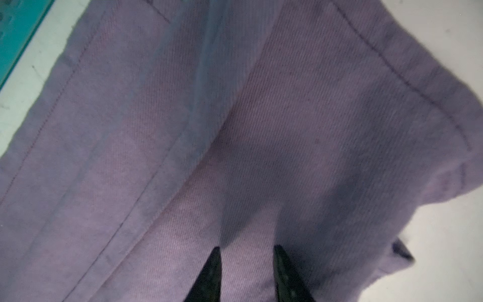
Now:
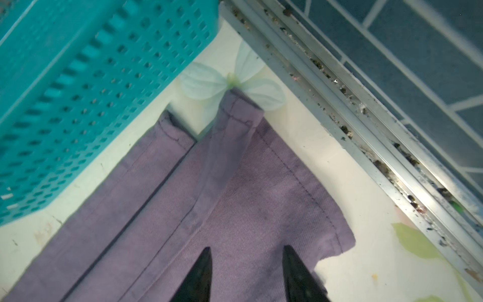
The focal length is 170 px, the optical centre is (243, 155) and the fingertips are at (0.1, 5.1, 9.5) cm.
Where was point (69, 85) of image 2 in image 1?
out of view
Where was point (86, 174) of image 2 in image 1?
[14, 86]
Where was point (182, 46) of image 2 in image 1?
out of view
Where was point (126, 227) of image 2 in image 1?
[86, 165]
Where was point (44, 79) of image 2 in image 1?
out of view
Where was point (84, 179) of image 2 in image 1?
[13, 94]
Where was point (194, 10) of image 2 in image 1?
out of view
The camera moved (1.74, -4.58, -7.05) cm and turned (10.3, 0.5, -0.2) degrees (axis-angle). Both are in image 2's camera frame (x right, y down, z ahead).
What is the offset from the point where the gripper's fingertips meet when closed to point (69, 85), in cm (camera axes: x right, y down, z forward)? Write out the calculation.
In image 1: out of view, so can't triangulate
Estimated depth ≈ 9.7 cm
Right of the camera ≈ -10.0 cm
Down from the camera ≈ -3.7 cm
Offset = (right, down, depth) − fingertips = (-10.0, -3.7, 9.7) − (0.1, 5.1, 9.5) = (-10.1, -8.8, 0.2) cm
Between the fingers? no
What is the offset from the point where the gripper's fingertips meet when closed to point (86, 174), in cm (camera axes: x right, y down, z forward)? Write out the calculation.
In image 1: (14, 86)
Lens distortion: small
Corrected for the turn = (14, 86) rotated by (-10.3, -0.5, 0.2) degrees = (23, 118)
Shift in x = 23 − 86 = -63 px
Pixels from centre = 23 − 243 = -220 px
Depth = (focal length × move right − pixels from centre × move ahead) ÷ shift = (170 × 1.74 − (-220) × (-7.05)) ÷ (-63) = (295.8 − 1551) ÷ (-63) = -1255.2 ÷ (-63) = 19.9 cm
Right of the camera ≈ -18.4 cm
Down from the camera ≈ 2.0 cm
Offset = (right, down, depth) − fingertips = (-18.4, 2.0, 19.9) − (0.1, 5.1, 9.5) = (-18.5, -3.1, 10.4) cm
Between the fingers? no
